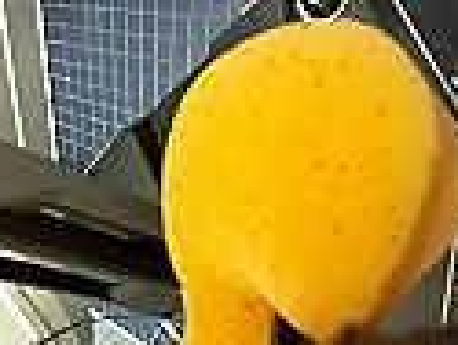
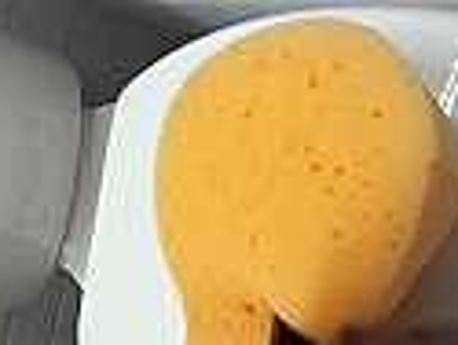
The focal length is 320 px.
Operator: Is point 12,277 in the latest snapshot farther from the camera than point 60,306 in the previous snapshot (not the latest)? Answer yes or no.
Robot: No.
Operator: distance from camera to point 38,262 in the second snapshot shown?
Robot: 402 mm.
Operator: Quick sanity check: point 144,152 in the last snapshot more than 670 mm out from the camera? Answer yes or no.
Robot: No.
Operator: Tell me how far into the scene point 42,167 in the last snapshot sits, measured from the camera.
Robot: 371 mm.
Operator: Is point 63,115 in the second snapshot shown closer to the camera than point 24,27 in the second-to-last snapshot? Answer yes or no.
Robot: Yes.
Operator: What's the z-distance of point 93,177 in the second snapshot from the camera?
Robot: 395 mm.
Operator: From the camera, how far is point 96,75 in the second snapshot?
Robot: 541 mm.
